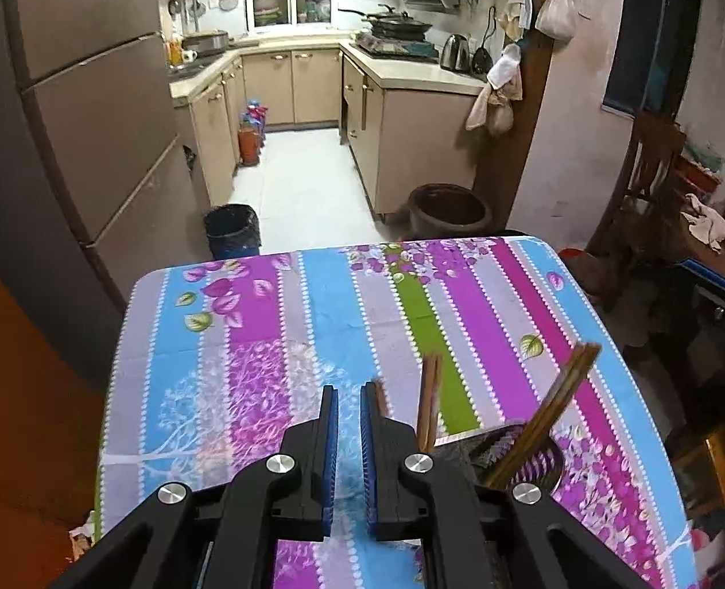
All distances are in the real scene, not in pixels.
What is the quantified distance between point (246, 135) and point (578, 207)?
7.024 feet

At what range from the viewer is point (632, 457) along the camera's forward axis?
351mm

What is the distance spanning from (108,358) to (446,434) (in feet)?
2.970

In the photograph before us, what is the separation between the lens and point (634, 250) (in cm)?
137.2

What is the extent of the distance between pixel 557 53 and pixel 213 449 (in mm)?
1554

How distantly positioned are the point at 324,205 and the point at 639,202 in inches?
73.19

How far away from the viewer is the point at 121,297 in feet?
2.188

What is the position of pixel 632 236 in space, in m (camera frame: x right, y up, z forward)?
(1.419, 0.311, 1.434)

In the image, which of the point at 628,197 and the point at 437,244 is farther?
the point at 628,197

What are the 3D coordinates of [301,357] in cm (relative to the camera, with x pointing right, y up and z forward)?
(-7.9, -8.2, 44.9)

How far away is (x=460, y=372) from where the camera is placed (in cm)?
44.6

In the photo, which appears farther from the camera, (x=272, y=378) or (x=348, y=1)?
(x=348, y=1)

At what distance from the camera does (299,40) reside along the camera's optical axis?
2.307 meters

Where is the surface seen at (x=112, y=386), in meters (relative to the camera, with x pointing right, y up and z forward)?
(-0.346, -0.127, 0.390)

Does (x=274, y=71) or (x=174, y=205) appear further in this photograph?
(x=274, y=71)

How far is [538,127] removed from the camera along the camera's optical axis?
119.9 centimetres

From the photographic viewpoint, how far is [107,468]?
31.3 cm

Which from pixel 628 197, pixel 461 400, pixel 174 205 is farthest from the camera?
pixel 628 197

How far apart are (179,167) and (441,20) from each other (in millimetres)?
1801

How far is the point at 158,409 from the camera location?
379 mm

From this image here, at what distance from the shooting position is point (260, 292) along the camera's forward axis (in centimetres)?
52.0

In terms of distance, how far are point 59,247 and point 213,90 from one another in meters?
1.295

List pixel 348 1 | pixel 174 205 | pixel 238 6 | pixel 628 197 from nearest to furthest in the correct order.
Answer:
pixel 174 205, pixel 628 197, pixel 238 6, pixel 348 1
